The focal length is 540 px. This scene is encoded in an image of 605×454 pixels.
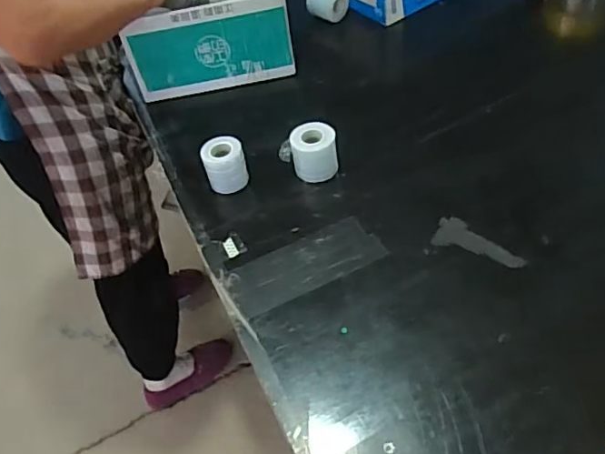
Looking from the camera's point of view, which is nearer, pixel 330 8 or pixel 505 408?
pixel 505 408

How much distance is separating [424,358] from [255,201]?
0.351 metres

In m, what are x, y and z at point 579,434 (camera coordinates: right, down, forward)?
(0.264, 0.197, 0.533)

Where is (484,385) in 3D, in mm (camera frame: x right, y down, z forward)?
(191, 165, 582)

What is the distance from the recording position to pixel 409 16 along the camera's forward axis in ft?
3.693

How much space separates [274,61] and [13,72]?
1.425 ft

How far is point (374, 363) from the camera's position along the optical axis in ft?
2.045

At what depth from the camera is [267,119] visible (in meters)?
1.016

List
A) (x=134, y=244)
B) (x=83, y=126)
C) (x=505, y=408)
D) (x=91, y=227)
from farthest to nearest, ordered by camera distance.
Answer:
(x=134, y=244), (x=91, y=227), (x=83, y=126), (x=505, y=408)

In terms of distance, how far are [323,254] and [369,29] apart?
611mm

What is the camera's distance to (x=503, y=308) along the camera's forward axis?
63.2cm

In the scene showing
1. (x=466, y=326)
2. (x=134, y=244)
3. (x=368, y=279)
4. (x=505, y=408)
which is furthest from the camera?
(x=134, y=244)

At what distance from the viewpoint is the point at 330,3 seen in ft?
3.627

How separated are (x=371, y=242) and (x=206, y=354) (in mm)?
947

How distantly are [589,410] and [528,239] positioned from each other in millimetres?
222

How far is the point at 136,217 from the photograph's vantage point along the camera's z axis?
110.9 centimetres

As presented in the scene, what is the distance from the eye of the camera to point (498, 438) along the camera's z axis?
0.547 metres

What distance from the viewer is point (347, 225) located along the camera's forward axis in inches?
29.99

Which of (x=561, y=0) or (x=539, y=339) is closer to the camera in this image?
(x=539, y=339)

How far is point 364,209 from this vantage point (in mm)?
780

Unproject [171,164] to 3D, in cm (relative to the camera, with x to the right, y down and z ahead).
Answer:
(-21.5, -10.3, 88.5)

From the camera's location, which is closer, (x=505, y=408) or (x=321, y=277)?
(x=505, y=408)

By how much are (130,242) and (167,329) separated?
1.173ft
